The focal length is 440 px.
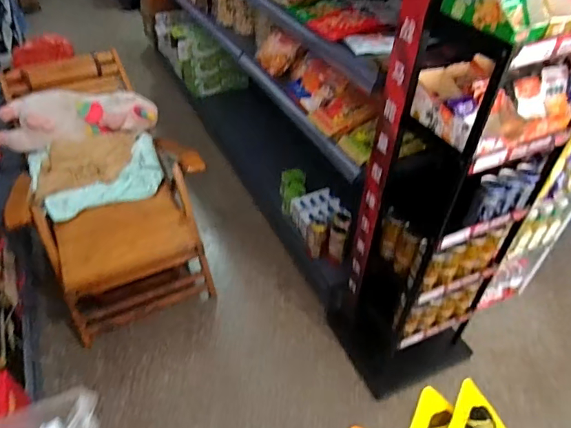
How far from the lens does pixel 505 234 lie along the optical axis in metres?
1.161

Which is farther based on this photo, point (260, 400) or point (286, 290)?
point (286, 290)

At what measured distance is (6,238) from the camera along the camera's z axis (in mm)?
1364

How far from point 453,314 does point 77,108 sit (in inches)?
60.46

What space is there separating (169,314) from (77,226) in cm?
45.5

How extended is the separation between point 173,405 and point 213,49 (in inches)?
68.65

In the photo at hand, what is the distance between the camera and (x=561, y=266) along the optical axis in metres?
1.841

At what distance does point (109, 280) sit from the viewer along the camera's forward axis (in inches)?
52.59

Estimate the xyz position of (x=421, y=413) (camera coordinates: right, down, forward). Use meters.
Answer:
(0.104, 0.154, 0.349)

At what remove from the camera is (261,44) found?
168.4cm

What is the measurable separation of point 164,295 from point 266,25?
42.77 inches

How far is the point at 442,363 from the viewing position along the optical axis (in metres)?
1.518

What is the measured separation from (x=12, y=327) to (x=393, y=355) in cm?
111.3

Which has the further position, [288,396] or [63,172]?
[63,172]

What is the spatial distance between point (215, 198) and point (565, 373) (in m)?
1.486

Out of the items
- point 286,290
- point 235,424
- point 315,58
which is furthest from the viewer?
point 286,290

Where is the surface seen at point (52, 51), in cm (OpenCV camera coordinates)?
(-122.3, -85.6, 222.5)

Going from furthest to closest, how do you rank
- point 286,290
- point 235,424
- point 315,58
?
point 286,290, point 315,58, point 235,424

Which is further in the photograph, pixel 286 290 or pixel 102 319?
pixel 286 290

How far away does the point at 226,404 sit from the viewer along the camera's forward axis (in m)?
1.361

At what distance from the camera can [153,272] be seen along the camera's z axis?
4.559 feet

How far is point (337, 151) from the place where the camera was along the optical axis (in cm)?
130.3

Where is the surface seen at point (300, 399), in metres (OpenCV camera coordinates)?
(0.046, 0.594, 1.418)
